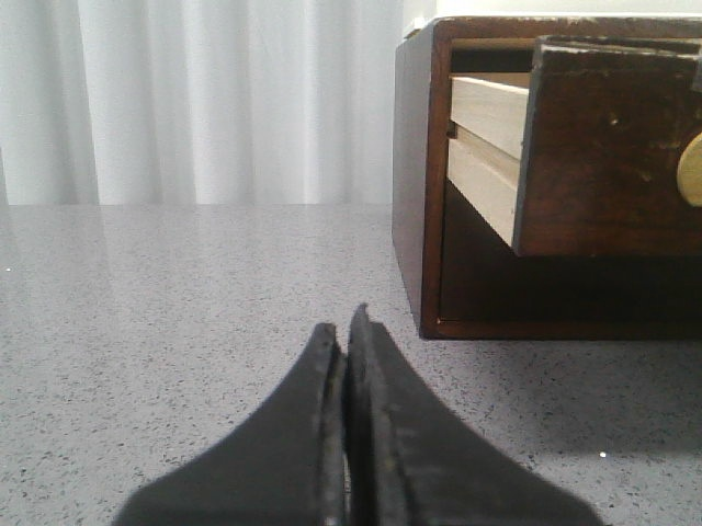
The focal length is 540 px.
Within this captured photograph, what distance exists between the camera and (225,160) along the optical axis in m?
0.78

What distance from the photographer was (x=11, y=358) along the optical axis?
14.03 inches

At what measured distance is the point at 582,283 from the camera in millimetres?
363

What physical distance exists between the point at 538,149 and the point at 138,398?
0.831ft

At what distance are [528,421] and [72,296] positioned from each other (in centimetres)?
37.3

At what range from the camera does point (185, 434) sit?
27.7cm

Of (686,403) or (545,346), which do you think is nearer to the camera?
(686,403)

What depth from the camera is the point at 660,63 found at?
18.4 cm

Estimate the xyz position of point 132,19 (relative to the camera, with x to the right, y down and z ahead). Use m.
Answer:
(-0.289, -0.289, 0.712)

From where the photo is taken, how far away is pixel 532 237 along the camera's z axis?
0.20 m

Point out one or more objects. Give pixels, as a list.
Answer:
- round brass knob (691, 169)

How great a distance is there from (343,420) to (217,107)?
71.7cm

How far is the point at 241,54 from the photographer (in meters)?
0.73

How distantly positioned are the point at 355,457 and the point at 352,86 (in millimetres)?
702

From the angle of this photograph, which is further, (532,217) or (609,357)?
(609,357)

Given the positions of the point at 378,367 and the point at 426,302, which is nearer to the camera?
the point at 378,367

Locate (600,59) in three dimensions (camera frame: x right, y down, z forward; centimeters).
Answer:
(8.4, -6.1, 18.4)

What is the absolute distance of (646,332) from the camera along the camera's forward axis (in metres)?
0.37
